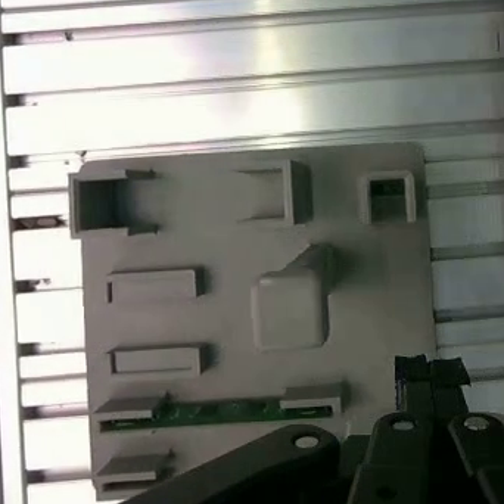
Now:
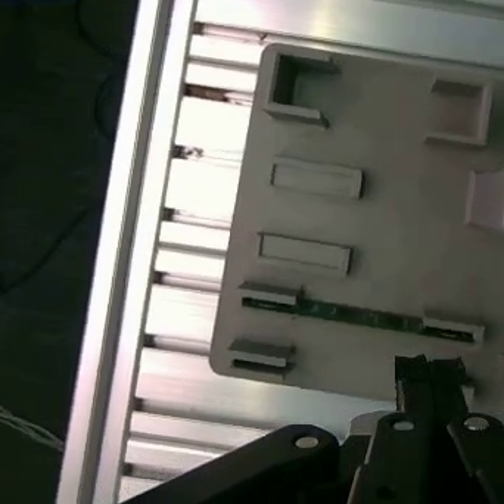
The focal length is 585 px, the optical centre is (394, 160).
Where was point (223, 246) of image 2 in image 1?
[84, 370]
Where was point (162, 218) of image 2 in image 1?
[20, 354]
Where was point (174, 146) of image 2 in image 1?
[16, 282]
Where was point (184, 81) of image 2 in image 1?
[12, 217]
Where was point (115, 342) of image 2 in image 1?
[0, 485]
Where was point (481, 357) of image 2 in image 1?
[354, 421]
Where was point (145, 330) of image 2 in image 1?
[26, 467]
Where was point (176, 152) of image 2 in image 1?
[20, 287]
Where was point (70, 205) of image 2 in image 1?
hidden
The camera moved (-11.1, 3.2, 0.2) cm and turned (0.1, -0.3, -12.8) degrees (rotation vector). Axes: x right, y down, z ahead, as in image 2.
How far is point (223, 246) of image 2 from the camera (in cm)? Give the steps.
Same point in image 1: (84, 370)
Lens distortion: small
Corrected for the turn = (84, 370) rotated by (-0.1, 0.3, 12.8) degrees = (49, 297)
Shift in x = 49 - 223 = -174 px
Pixels from centre = 49 - 394 = -345 px
Depth = (focal length * move right - pixels from centre * move ahead) / shift = (585 * (-11.1) - (-345) * 0.2) / (-174) = (-6493.5 - (-69)) / (-174) = -6424.5 / (-174) = 36.9 cm
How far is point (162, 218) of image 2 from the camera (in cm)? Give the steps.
Same point in image 1: (20, 354)
Lens distortion: too large to triangulate
Depth by eye: about 36.6 cm
